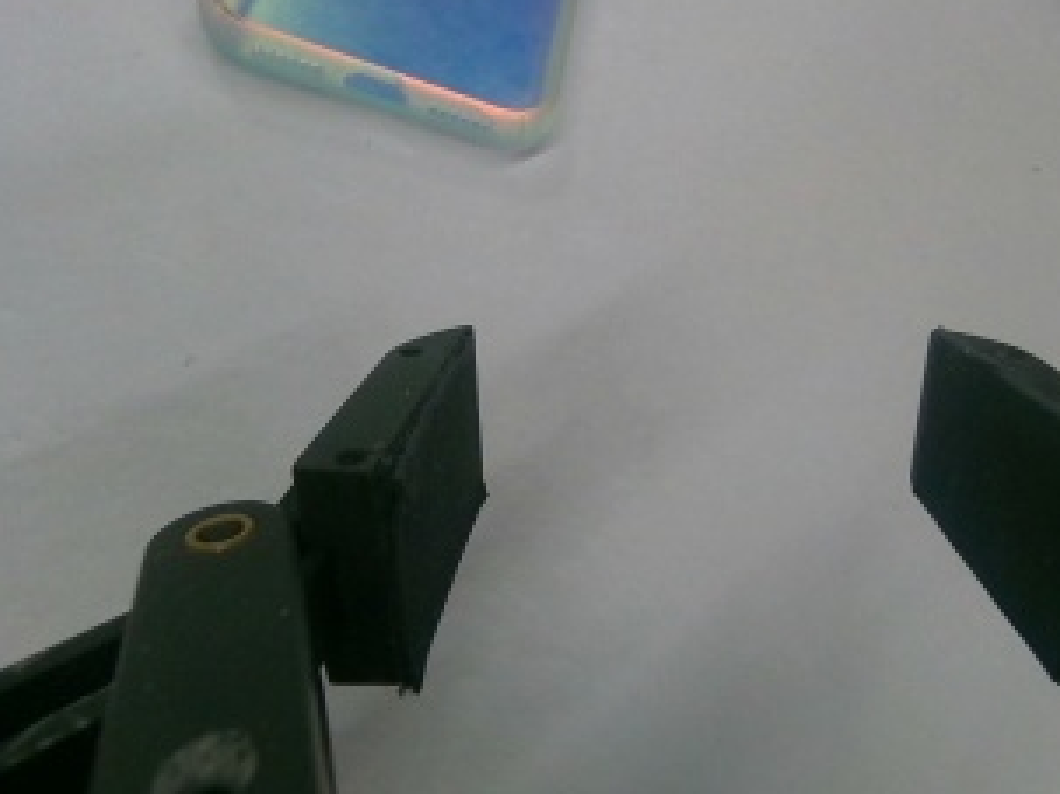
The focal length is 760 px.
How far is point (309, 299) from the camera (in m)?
0.140
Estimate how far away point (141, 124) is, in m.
0.143
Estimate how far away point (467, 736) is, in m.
0.122
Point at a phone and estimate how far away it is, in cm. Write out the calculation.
Position in the image: (425, 33)
Opposite edges: (229, 52), (561, 52)
Size in the image = 561 − 229 = 332 px
Real size ≈ 7.2 cm
Distance = focal length × real size / size in the image = 760 × 7.2 / 332 = 16.5 cm
